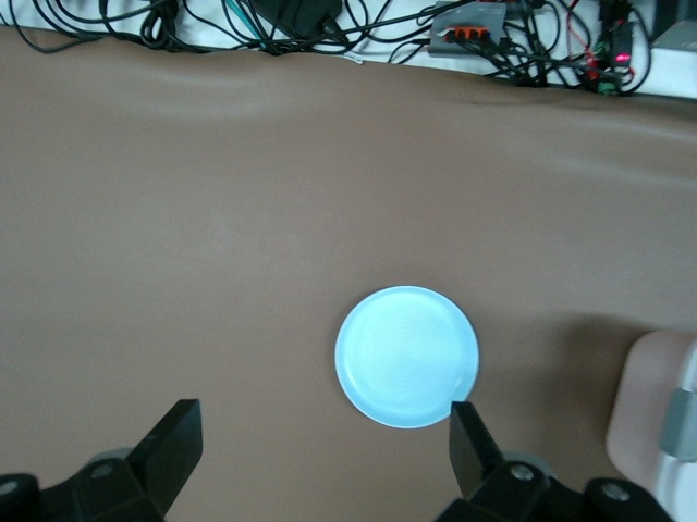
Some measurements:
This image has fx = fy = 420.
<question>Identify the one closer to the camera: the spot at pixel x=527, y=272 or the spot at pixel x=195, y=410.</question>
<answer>The spot at pixel x=195, y=410.</answer>
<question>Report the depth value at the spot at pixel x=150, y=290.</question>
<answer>58.6 cm.</answer>
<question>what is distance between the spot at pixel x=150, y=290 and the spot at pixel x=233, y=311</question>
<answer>12.1 cm.</answer>
